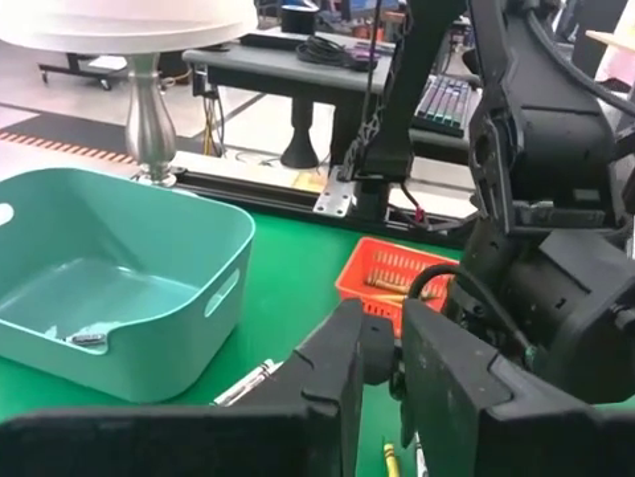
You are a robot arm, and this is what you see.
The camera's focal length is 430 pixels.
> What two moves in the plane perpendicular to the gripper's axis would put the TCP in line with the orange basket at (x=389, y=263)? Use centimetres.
right 4.5cm, down 15.6cm
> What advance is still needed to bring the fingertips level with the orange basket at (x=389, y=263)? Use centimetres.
41.1cm
